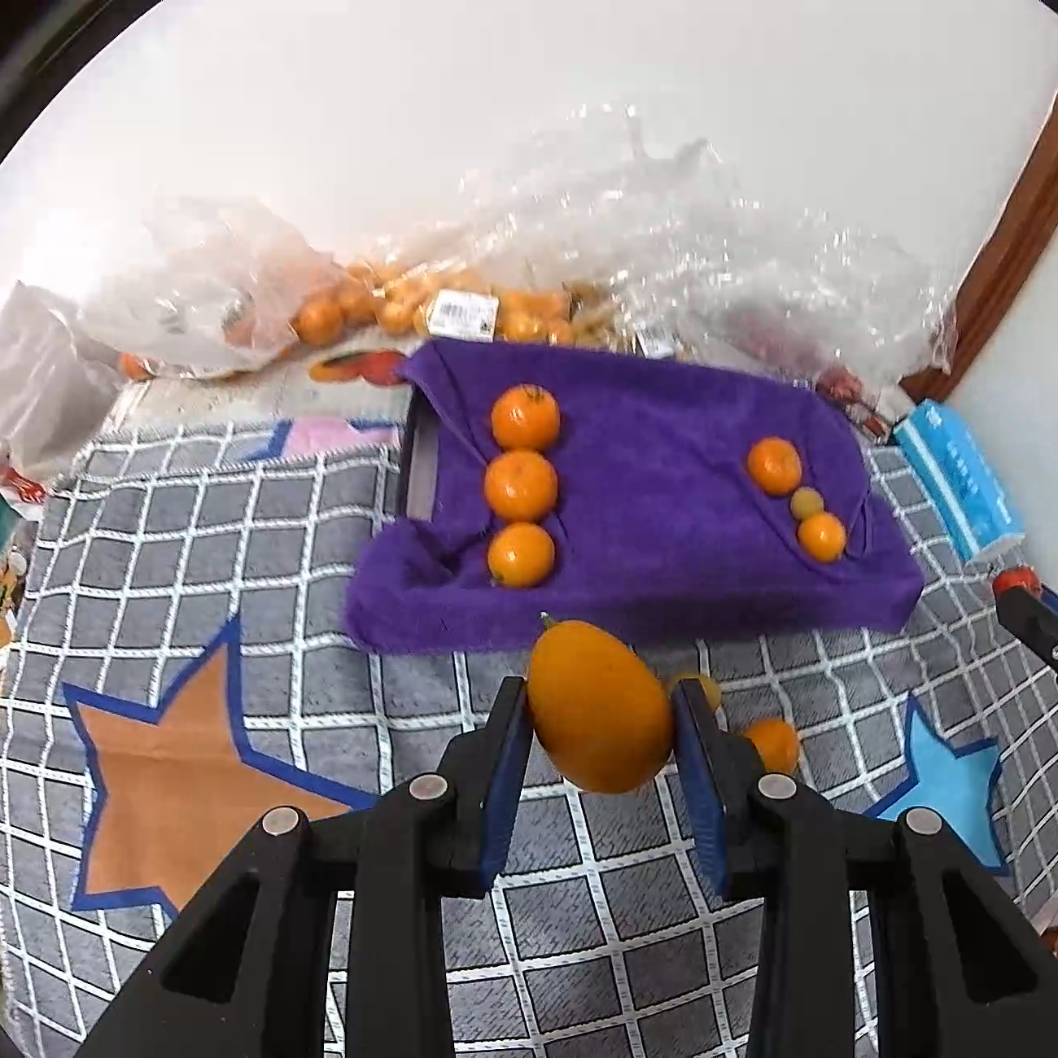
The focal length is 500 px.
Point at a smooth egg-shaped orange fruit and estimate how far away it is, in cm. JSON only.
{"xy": [599, 706], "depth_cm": 10.4}
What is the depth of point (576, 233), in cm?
34.5
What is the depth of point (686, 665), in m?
0.260
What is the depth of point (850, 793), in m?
0.238
